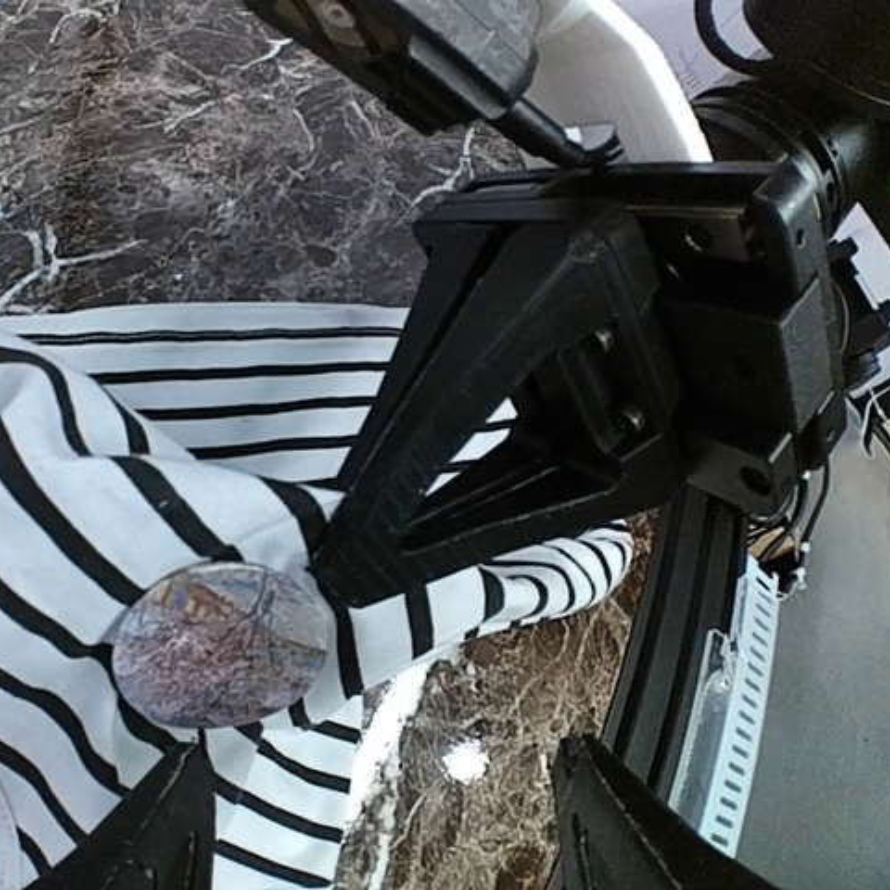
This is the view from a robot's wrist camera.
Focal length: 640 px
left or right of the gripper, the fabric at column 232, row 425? left
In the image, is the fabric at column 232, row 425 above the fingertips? yes
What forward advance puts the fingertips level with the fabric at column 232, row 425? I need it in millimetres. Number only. 176
